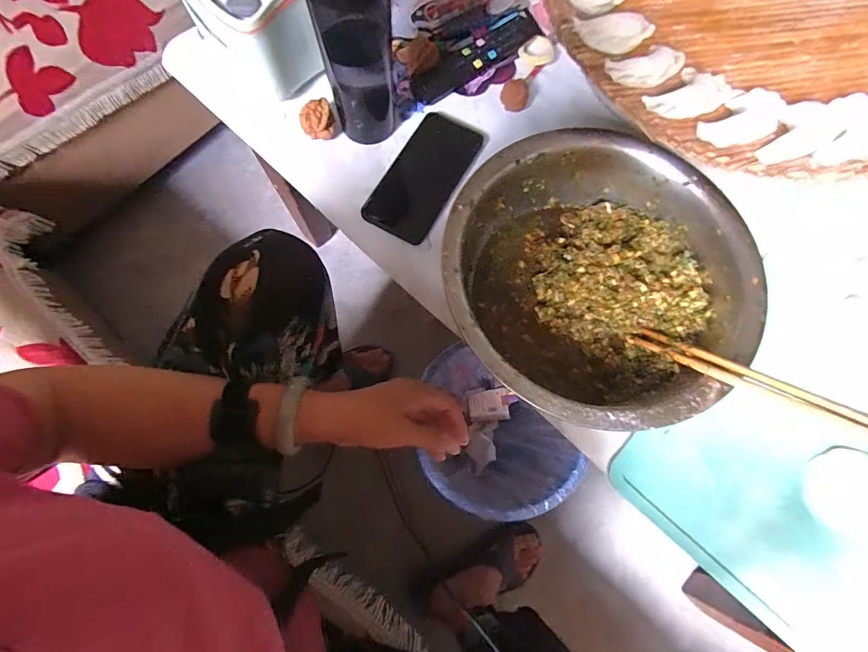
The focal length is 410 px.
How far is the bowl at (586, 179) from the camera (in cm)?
38.1
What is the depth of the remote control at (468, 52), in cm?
51.7
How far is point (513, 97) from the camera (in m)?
0.478
